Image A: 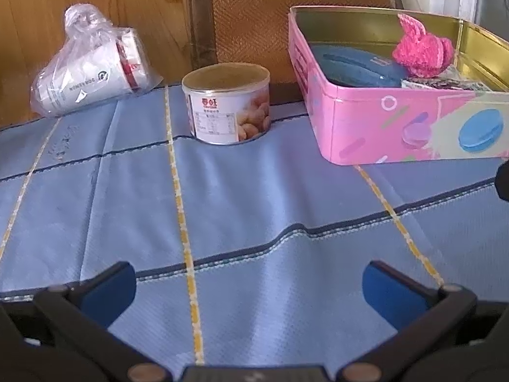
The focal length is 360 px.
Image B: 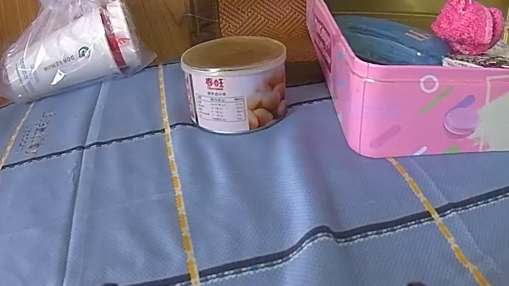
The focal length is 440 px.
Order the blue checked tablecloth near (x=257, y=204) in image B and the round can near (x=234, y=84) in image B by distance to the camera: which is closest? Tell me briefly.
The blue checked tablecloth, by the look of it.
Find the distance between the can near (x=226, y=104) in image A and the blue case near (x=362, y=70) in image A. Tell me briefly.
Looks like 15.8 centimetres.
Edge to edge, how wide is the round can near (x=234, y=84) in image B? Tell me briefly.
Maybe 7.7 centimetres.
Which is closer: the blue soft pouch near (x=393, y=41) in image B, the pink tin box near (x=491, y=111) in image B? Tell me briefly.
Looks like the pink tin box.
